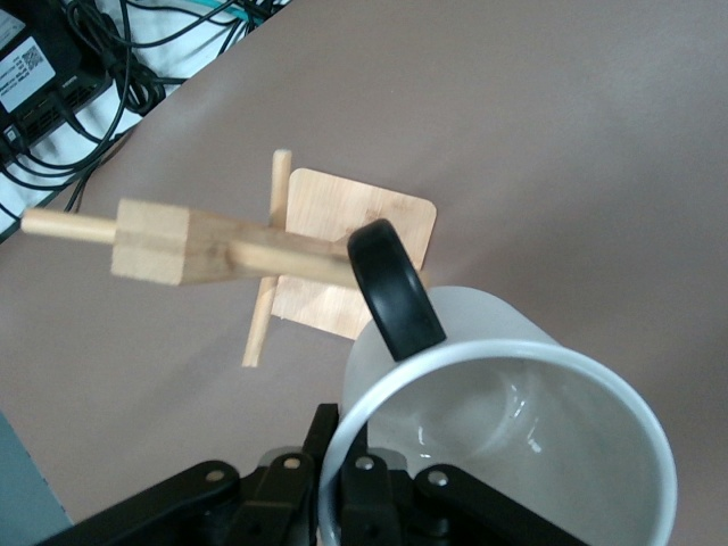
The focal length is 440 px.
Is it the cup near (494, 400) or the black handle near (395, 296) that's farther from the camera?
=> The cup.
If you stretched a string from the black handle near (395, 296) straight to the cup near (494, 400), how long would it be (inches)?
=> 4.4 in.
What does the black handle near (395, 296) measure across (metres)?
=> 0.015 m.
